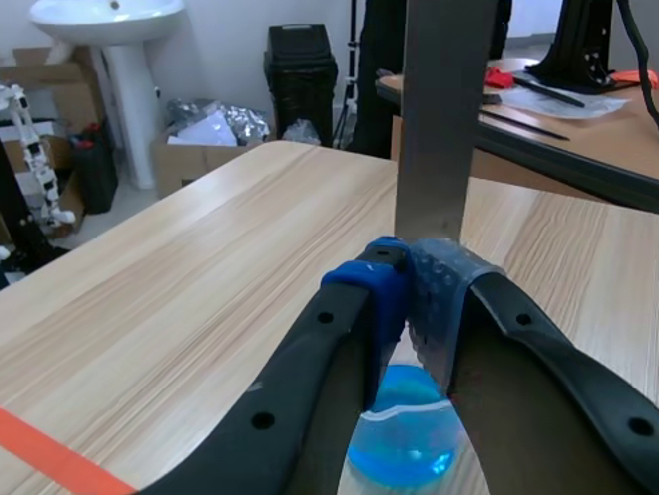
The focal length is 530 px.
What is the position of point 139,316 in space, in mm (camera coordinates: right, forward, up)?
(-164, 462, -60)

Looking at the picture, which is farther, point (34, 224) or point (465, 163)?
point (34, 224)

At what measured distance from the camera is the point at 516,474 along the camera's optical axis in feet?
0.272

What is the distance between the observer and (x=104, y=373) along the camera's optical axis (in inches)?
15.90

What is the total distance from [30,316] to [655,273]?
57.9 centimetres

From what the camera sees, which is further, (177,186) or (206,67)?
(206,67)

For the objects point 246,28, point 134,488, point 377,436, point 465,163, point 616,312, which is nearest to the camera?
point 465,163

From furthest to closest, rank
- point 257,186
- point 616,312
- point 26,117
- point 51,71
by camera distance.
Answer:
1. point 51,71
2. point 26,117
3. point 257,186
4. point 616,312

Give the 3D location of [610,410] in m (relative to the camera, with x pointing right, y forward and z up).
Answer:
(0.036, 0.064, -0.021)

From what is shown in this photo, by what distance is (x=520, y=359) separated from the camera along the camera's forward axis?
0.080 meters

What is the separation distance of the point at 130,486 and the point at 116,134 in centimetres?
249.0

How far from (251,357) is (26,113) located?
1.771 metres

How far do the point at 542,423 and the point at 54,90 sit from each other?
262.6 centimetres

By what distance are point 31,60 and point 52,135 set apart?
44.0 cm

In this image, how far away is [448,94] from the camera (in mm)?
225

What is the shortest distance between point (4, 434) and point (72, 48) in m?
2.380

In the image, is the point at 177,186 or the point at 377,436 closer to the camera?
the point at 377,436

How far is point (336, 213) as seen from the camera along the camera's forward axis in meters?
0.613

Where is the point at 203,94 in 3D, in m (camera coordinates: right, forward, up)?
(-0.612, 2.641, 0.749)

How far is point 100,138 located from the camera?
2.351 meters

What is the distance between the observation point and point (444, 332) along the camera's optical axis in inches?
4.17

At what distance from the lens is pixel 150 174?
2.465m

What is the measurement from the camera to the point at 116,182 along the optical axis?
2.489 meters
